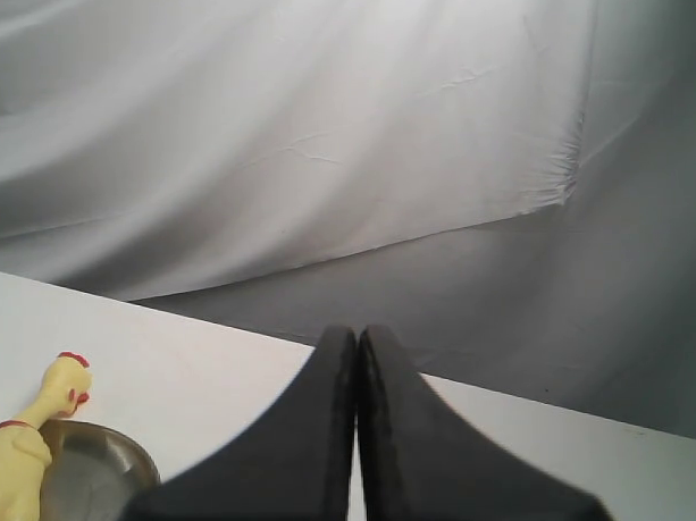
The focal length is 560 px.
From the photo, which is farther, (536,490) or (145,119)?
(145,119)

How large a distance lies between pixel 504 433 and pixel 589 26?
60.0 centimetres

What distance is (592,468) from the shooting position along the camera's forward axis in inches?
24.81

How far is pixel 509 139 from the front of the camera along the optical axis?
91.2cm

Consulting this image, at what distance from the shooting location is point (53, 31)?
1095 mm

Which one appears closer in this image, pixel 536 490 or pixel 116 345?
pixel 536 490

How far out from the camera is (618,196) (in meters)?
0.910

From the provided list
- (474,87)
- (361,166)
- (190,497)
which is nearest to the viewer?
(190,497)

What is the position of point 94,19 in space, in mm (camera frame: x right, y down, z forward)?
(-484, -461, 1062)

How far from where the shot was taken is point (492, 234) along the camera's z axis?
0.979m

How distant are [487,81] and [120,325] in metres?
0.679

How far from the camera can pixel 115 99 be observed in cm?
110.0

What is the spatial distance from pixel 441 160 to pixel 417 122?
0.254 feet

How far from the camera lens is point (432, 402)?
0.085 m

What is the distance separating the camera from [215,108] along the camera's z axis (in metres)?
1.042

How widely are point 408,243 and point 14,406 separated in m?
0.652

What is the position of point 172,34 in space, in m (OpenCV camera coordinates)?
(-0.323, -0.415, 1.020)

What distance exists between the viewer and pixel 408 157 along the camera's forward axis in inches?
38.22

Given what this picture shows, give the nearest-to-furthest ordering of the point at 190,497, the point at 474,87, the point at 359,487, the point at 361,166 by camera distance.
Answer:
1. the point at 190,497
2. the point at 359,487
3. the point at 474,87
4. the point at 361,166

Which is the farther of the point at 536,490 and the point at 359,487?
the point at 359,487

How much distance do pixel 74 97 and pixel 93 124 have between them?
0.070 meters

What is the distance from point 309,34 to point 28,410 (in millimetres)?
701

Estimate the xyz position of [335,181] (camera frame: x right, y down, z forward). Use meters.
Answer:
(-0.023, -0.146, 1.023)
